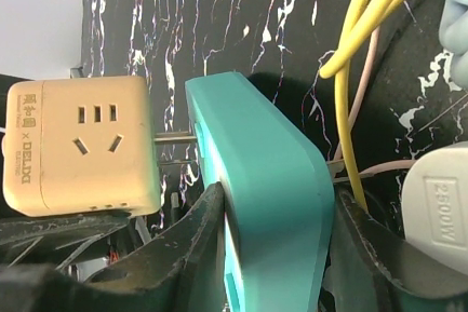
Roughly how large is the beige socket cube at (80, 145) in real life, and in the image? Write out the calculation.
Actual span ~ 5.9 cm
Edge pixels: (3, 147), (153, 145)
Span in the image = sqrt((153 - 3)**2 + (147 - 145)**2) = 150 px
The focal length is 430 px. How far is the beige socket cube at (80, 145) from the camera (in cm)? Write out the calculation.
Distance = focal length * actual span / span in the image = 430 * 5.9 / 150 = 16.9 cm
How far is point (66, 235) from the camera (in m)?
0.192
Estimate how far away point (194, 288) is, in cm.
8.1
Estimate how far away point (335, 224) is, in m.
0.120
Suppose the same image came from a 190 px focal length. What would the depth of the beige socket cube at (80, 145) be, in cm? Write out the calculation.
Distance = focal length * actual span / span in the image = 190 * 5.9 / 150 = 7.5 cm
